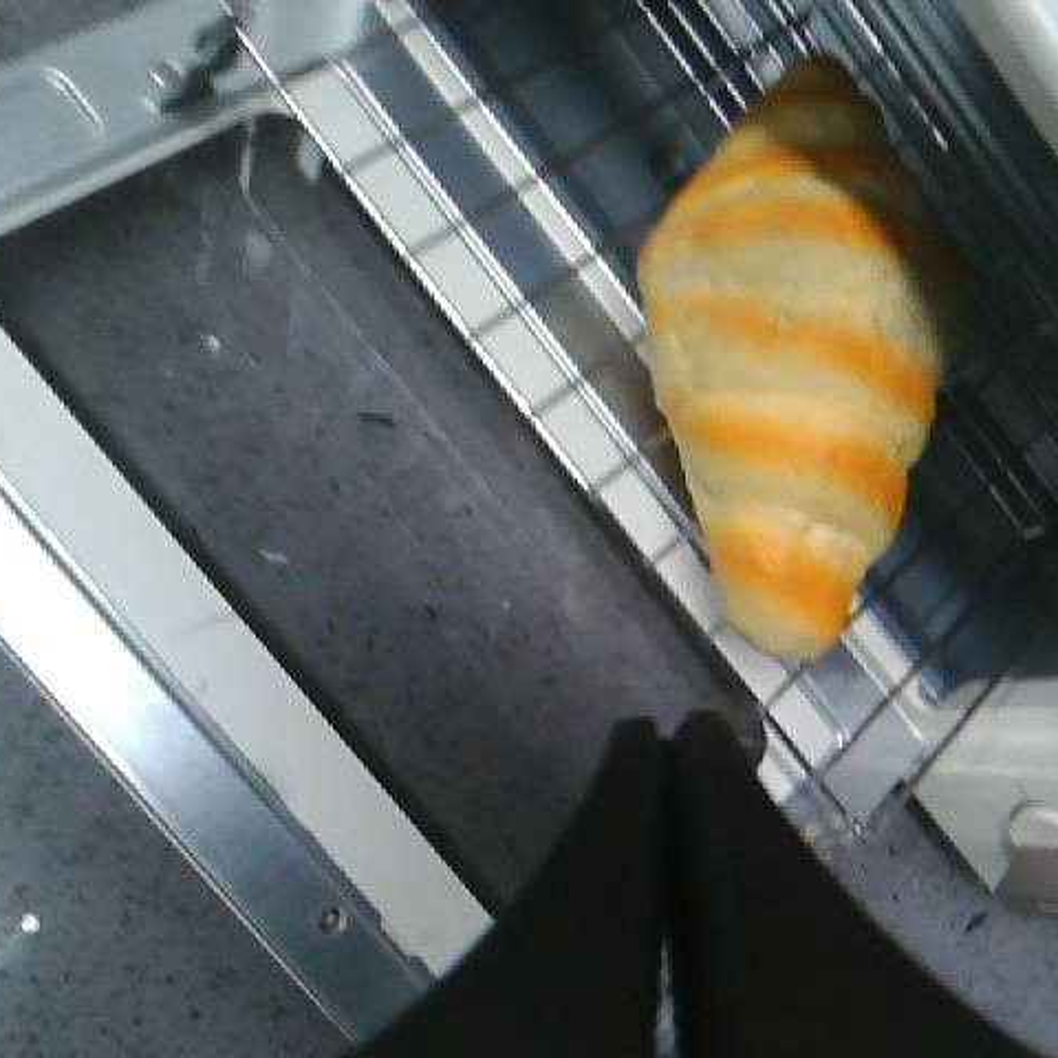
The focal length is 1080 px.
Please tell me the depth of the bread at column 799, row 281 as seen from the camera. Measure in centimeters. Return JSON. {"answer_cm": 23.9}
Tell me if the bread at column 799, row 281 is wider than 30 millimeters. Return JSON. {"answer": true}
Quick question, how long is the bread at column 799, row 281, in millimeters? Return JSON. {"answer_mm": 108}
